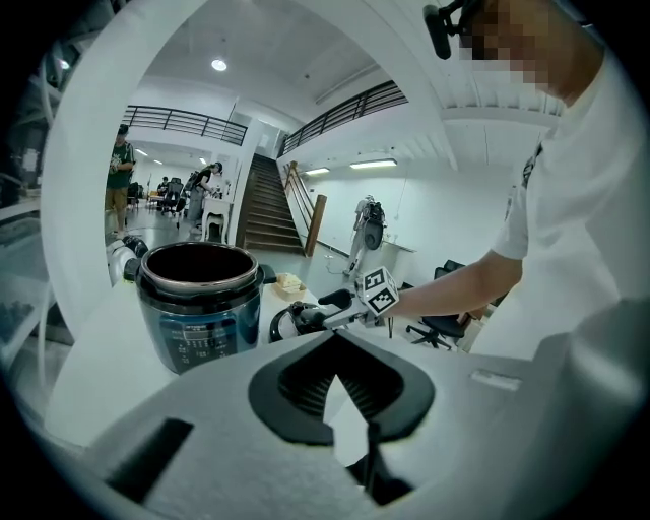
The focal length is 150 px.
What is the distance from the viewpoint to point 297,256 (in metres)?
2.99

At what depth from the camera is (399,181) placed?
2.96 metres

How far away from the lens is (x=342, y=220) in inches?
161.61

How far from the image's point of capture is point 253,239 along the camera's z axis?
2702 mm

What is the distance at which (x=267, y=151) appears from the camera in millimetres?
4730

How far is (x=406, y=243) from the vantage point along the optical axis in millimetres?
2848

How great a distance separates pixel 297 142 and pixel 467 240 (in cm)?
527.6

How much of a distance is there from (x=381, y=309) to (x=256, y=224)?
10.216ft

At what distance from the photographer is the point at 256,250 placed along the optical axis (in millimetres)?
2609

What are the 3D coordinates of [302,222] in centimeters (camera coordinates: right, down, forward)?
(-63.1, -84.2, 354.4)

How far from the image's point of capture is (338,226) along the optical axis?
165.31 inches

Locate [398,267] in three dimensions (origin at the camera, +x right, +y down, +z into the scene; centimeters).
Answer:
(127.1, 16.8, 265.5)

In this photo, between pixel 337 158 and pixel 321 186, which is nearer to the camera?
pixel 337 158

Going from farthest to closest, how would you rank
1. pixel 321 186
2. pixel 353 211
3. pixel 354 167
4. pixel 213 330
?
pixel 321 186
pixel 353 211
pixel 354 167
pixel 213 330

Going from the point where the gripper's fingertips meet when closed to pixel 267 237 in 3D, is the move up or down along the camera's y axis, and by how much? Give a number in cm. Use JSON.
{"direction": "up", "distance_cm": 48.1}

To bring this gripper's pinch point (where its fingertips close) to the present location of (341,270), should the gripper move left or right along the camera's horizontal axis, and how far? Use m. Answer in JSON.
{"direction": "right", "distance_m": 0.243}

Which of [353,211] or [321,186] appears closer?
[353,211]

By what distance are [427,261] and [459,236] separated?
2.399 feet

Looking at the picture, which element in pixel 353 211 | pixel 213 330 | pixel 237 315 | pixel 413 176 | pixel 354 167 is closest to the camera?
pixel 213 330

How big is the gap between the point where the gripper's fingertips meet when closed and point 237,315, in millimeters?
183

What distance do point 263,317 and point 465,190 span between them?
3322mm

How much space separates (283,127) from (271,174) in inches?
87.82

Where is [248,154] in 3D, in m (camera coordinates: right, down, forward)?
(-1.282, -1.654, 2.009)

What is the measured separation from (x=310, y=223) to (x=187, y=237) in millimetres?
2401

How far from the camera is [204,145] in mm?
3565

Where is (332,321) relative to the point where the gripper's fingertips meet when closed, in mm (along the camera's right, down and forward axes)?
(1, 97, 241)
